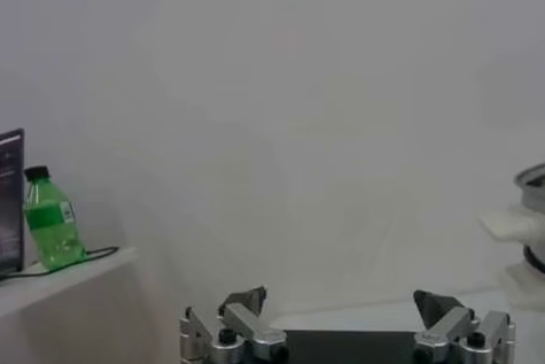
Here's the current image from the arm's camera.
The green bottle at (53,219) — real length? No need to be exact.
6 inches
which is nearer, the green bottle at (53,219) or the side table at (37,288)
the side table
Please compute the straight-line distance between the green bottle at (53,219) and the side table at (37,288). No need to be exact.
5 inches
